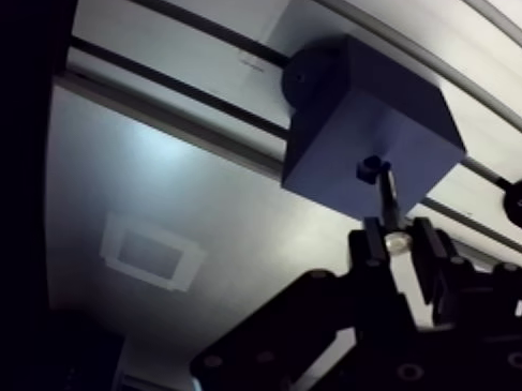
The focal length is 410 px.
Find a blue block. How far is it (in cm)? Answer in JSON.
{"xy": [372, 110], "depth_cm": 19.5}
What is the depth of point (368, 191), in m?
0.231
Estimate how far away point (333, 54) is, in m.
0.243
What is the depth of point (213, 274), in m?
0.385
